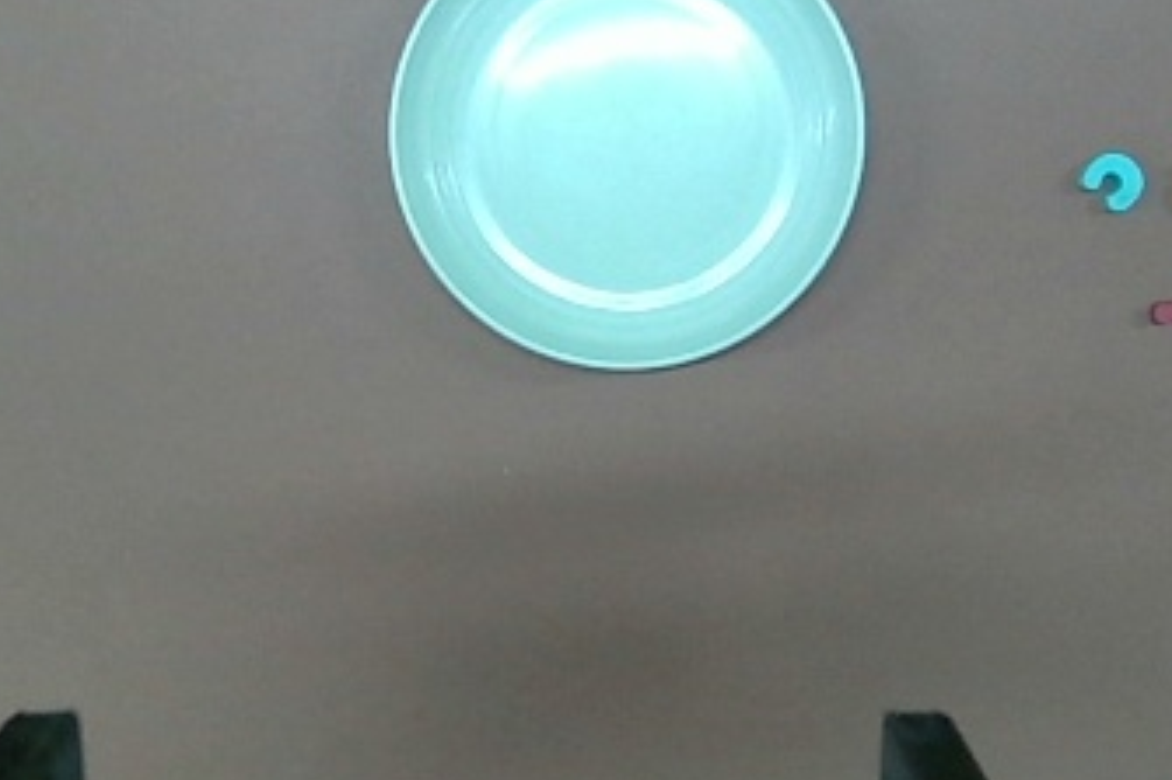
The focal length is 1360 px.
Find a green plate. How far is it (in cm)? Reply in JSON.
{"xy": [624, 110], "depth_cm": 58.0}
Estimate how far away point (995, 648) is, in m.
0.59
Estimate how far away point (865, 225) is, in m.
0.58
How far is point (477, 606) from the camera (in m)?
0.60
